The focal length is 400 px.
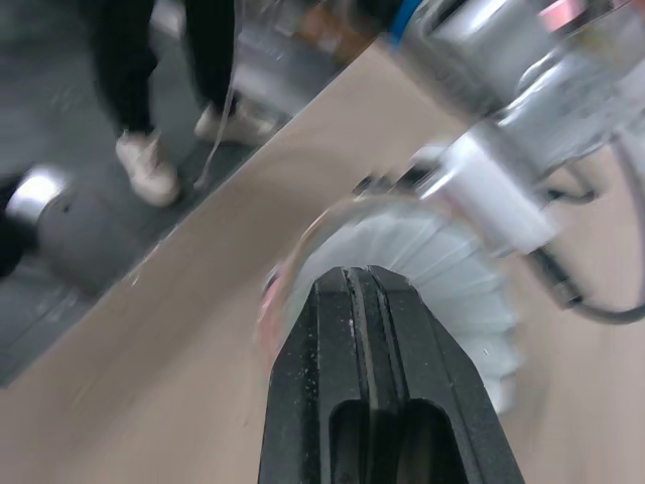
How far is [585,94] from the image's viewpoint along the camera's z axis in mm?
159

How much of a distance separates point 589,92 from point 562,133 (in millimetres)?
19

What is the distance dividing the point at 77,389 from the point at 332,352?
0.665 ft

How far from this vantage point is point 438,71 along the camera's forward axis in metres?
0.180

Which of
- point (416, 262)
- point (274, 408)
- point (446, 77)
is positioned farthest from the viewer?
point (446, 77)

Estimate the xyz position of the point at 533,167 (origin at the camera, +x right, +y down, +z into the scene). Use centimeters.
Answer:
(8.7, -3.2, 16.2)

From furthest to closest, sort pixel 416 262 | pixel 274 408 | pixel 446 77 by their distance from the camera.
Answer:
pixel 446 77 > pixel 416 262 > pixel 274 408

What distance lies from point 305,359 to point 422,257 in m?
0.075

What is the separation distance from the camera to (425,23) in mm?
172

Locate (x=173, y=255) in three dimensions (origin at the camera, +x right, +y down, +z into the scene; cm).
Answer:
(-9.8, 0.7, 25.7)

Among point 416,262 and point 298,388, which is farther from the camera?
point 416,262

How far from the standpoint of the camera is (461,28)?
0.164 meters

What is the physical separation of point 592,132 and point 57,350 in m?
0.281

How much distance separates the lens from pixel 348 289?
78mm

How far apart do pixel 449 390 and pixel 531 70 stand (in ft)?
0.508

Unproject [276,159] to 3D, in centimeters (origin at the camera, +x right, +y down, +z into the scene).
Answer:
(-3.9, -7.0, 32.5)

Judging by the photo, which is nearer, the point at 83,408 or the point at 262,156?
the point at 83,408

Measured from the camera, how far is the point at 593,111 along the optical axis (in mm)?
160

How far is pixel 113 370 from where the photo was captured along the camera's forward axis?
21.4 centimetres

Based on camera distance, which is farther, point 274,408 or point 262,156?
point 262,156

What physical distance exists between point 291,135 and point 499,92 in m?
0.208

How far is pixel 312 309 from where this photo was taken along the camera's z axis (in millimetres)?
74

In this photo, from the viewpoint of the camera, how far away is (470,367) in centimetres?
6.4
